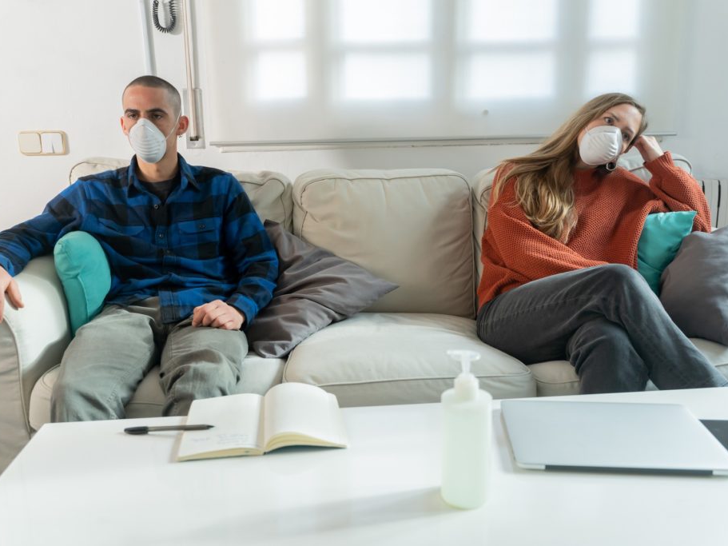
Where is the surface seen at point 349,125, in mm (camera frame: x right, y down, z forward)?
(-53, -545, 2232)

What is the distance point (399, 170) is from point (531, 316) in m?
0.75

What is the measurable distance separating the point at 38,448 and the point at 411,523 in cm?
56

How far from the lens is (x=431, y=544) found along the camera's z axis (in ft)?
2.12

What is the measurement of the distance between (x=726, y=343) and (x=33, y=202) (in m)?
2.24

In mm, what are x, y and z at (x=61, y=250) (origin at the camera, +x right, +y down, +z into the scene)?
(-747, -55, 1480)

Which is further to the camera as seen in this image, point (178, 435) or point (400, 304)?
point (400, 304)

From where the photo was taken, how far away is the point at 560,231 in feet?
5.46

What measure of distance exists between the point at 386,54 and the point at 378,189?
590 mm

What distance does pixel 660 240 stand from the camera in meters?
1.67

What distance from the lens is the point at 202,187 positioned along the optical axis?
172 cm

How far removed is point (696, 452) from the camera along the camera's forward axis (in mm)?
806

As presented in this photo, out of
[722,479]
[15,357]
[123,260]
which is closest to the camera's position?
[722,479]

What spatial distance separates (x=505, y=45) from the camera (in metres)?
2.20

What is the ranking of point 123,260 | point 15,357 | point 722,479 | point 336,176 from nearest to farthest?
point 722,479, point 15,357, point 123,260, point 336,176

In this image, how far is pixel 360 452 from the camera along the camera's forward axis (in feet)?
2.78

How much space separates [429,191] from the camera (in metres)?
1.94

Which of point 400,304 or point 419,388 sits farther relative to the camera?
point 400,304

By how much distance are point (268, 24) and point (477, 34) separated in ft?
2.48

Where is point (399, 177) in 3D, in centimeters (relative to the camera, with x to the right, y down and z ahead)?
(12, -31, 196)

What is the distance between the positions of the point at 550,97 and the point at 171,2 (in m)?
1.41

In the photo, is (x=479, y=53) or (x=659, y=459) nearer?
(x=659, y=459)

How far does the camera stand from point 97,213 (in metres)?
1.65
